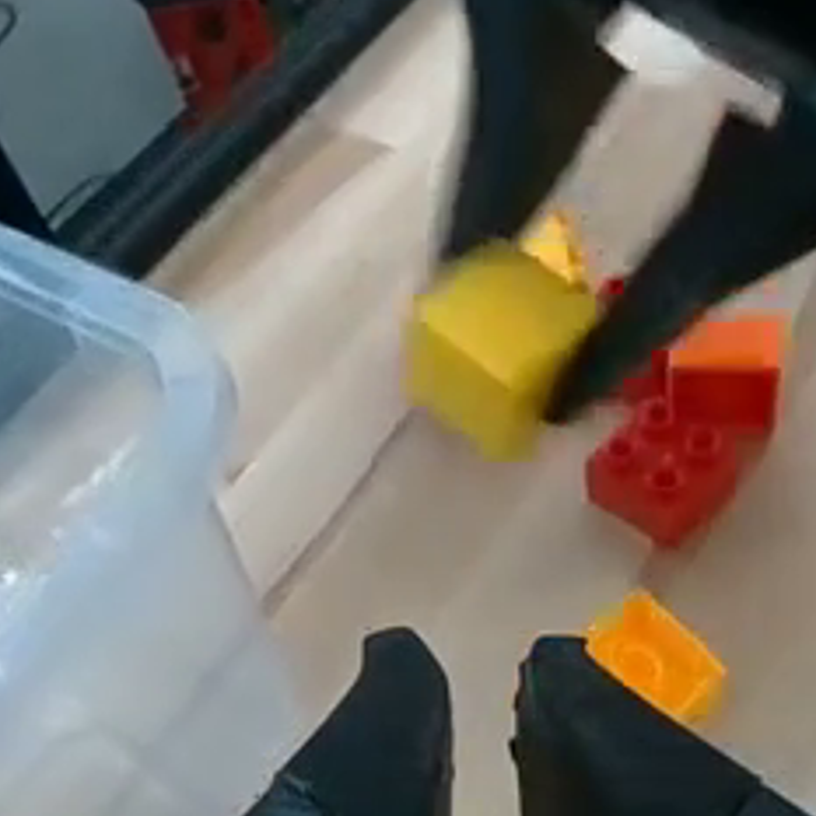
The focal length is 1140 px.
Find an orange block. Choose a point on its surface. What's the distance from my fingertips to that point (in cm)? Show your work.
Where the fingertips would meet: at (486, 685), depth ≈ 11.0 cm
Orange block: at (726, 365), depth ≈ 32.3 cm
Forward = object depth − fingertip depth = 32.3 − 11.0 = 21.3 cm
Right of the fingertips ≈ 8.8 cm
Down from the fingertips ≈ -5.4 cm
Total distance = √(forward² + right² + down²) = √(21.3² + 8.8² + (-5.4)²) = 23.7 cm
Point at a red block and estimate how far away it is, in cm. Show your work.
Location: (663, 464)
Edges: (619, 434), (725, 503)
Apparent span = √((725 − 619)² + (503 − 434)²) = 126 px
Real span ≈ 3.6 cm
Distance from the camera = focal length × real span / apparent span = 1140 × 3.6 / 126 = 32.6 cm
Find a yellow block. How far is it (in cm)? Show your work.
Location: (499, 320)
Edges: (450, 424), (531, 261)
Apparent span = √((531 − 450)² + (424 − 261)²) = 182 px
Real span ≈ 3.9 cm
Distance from the camera = focal length × real span / apparent span = 1140 × 3.9 / 182 = 24.4 cm
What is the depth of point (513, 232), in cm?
24.8
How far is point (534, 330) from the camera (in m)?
0.232
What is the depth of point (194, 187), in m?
0.452
